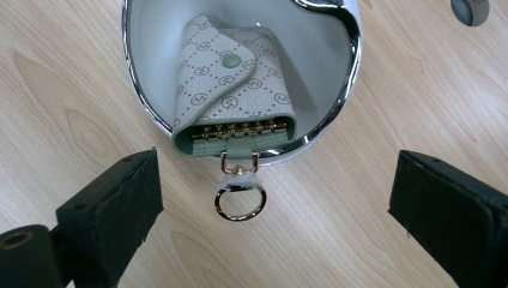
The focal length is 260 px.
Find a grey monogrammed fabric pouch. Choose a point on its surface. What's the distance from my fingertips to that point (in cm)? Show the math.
Where the fingertips would meet: pixel (274, 159), depth ≈ 11.2 cm
Grey monogrammed fabric pouch: pixel (234, 111), depth ≈ 12.9 cm
Ahead = object depth - fingertip depth = 12.9 - 11.2 = 1.7 cm
Right of the fingertips ≈ -1.8 cm
Down from the fingertips ≈ -2.3 cm
Straight-line distance = √(ahead² + right² + down²) = √(1.7² + (-1.8)² + (-2.3)²) = 3.4 cm
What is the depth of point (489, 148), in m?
0.270
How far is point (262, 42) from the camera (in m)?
0.174
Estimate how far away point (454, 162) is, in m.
0.261
